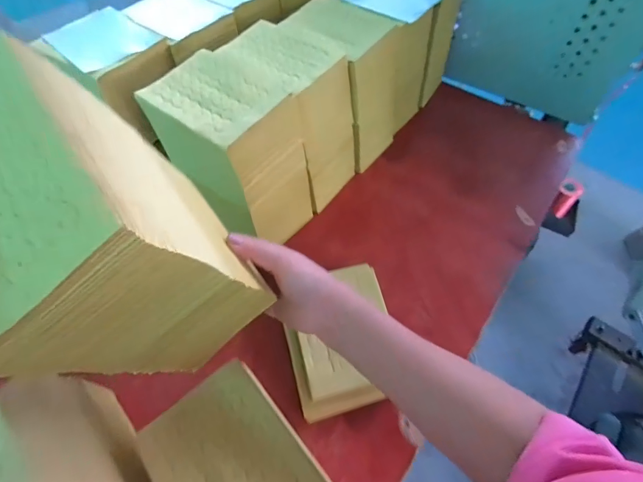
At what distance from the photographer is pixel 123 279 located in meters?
0.226

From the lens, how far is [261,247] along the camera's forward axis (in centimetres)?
36.1

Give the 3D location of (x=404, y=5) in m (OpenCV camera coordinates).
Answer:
(0.139, -0.396, 0.633)

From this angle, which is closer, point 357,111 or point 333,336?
point 333,336

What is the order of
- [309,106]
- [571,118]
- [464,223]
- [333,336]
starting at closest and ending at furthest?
[333,336] < [309,106] < [464,223] < [571,118]

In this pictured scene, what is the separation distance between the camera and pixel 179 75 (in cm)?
49.7

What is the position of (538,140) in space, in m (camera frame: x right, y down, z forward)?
(0.427, -0.197, 0.743)

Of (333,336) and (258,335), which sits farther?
(258,335)

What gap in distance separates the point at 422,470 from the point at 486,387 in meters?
0.258

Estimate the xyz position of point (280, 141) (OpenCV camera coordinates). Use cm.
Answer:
(-5.3, -12.9, 50.0)

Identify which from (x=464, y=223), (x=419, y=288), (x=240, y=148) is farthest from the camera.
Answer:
(x=464, y=223)

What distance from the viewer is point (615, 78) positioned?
73.4cm

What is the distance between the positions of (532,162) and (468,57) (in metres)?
0.308

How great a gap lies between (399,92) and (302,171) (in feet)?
0.879

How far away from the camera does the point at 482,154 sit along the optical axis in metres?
0.714

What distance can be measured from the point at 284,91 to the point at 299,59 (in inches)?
3.45

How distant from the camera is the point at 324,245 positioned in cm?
62.9

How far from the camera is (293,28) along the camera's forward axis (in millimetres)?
582

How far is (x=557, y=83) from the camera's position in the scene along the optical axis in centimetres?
78.9

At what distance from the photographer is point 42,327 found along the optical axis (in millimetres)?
218

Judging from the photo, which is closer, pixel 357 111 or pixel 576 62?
pixel 357 111

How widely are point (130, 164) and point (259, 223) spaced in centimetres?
25.1

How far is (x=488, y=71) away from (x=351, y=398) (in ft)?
2.543
